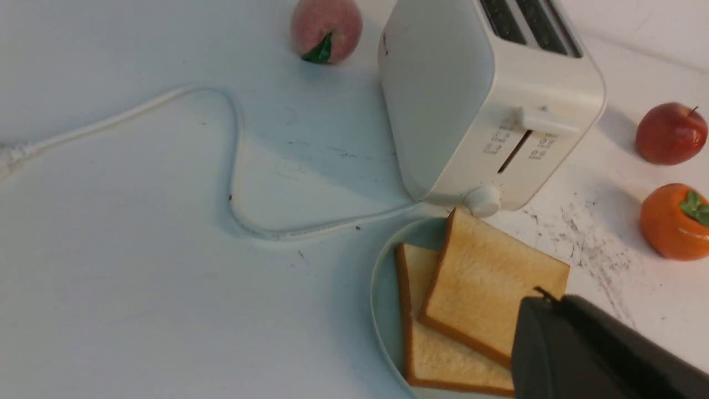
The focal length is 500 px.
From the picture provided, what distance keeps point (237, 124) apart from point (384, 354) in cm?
24.7

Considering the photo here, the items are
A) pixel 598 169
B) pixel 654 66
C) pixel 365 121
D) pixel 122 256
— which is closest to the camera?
pixel 122 256

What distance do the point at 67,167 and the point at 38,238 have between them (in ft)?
0.214

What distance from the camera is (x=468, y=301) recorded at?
395 millimetres

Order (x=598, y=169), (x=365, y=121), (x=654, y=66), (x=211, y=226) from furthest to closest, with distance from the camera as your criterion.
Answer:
(x=654, y=66) → (x=598, y=169) → (x=365, y=121) → (x=211, y=226)

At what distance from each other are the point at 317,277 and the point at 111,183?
177mm

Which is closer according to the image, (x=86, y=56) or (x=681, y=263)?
(x=86, y=56)

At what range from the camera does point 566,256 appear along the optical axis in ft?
1.695

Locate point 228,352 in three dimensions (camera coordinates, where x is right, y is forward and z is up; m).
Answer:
(-0.088, 0.344, -0.100)

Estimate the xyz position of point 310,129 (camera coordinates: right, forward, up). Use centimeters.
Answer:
(-4.7, 50.1, 7.6)

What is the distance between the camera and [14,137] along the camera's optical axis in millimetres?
389

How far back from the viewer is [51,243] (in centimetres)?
35.0

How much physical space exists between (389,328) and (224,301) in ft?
0.422

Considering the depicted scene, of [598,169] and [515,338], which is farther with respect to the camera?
[598,169]

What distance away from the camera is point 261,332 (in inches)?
14.17

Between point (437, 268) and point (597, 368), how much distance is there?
32.2cm

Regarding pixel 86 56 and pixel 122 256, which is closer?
pixel 122 256

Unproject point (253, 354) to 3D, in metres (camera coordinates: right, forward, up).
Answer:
(-0.072, 0.349, -0.103)

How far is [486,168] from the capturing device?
42.9cm

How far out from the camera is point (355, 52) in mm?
607

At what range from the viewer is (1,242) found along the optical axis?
0.339 m

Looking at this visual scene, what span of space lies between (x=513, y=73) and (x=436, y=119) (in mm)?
80

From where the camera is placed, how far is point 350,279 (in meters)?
0.411
